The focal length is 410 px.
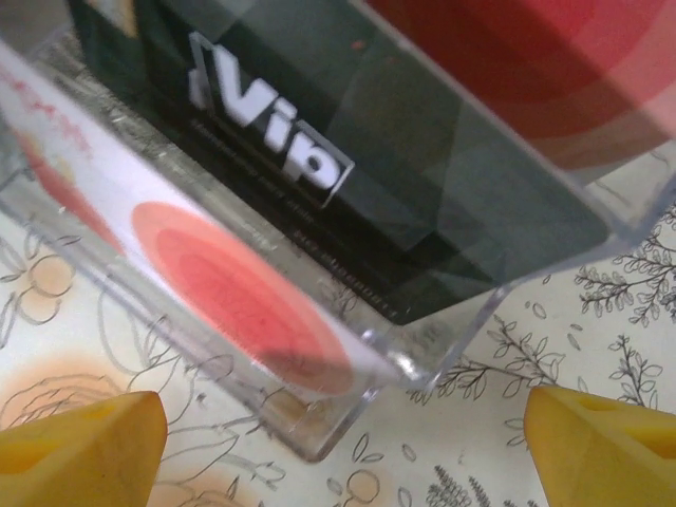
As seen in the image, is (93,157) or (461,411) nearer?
(93,157)

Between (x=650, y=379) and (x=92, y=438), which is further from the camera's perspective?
(x=650, y=379)

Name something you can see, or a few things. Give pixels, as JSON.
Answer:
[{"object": "clear tray wall", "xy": [423, 359]}, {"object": "card", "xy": [401, 158]}]

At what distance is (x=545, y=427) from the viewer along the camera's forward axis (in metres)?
0.087

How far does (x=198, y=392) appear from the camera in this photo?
10.6 cm

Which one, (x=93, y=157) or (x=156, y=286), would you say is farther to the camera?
(x=156, y=286)

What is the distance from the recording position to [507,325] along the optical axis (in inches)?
4.69

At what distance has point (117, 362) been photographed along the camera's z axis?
4.10 inches

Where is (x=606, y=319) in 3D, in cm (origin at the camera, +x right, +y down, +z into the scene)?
(8.0, 2.0, 12.4)

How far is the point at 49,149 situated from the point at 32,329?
51 millimetres

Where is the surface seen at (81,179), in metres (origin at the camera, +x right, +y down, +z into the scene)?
(-0.051, -0.015, 0.080)

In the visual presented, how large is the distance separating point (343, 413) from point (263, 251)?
0.159 feet

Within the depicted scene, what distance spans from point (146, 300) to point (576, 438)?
0.334ft

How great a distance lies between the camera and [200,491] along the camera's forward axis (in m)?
0.104

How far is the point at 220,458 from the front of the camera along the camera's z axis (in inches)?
4.14

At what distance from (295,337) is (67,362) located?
68 mm

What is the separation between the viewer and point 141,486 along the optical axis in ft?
0.278

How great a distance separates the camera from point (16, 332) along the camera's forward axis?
4.01 inches
